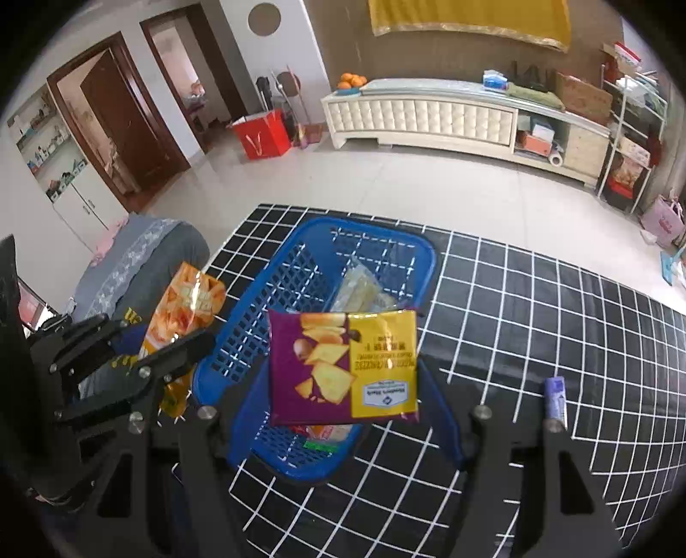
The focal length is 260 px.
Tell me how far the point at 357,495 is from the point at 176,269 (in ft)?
2.49

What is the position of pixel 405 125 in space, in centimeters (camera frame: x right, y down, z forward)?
(36.1, -97.5, 128.4)

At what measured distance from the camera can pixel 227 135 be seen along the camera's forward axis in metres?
2.71

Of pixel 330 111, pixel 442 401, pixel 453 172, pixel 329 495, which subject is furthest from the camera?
pixel 330 111

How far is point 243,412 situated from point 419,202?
122.8cm

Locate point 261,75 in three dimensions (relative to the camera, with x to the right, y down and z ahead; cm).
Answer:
(-66.7, -174.0, 149.7)

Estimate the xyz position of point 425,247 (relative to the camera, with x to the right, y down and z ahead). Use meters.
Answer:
(0.084, -0.046, 0.261)

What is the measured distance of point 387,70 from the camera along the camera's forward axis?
1280 mm

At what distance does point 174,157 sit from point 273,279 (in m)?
3.11

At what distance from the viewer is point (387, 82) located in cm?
121.4

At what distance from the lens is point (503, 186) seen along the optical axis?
1096mm

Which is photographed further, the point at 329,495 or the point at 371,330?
the point at 329,495

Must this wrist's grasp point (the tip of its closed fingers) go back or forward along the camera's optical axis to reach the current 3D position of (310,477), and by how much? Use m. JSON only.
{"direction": "forward", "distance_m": 0.032}

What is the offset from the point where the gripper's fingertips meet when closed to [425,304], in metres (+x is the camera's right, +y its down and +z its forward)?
(0.071, -0.025, 0.096)

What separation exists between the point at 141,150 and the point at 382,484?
367.1 centimetres

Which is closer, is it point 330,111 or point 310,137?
point 330,111

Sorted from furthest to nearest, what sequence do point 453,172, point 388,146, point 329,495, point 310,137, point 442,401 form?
point 310,137
point 388,146
point 453,172
point 329,495
point 442,401

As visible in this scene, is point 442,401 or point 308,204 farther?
point 308,204

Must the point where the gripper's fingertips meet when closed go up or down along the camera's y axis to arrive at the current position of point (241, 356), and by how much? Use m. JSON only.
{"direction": "down", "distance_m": 0.039}

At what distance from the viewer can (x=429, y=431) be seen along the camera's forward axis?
27.0 centimetres

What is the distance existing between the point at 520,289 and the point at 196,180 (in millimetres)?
2647

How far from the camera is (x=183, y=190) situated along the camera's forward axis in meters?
2.03

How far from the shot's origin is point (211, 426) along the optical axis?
0.07 m

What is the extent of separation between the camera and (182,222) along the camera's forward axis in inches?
29.60

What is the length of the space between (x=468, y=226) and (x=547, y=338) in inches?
32.83

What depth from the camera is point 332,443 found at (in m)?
0.25

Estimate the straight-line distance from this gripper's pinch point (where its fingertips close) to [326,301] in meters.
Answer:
0.28
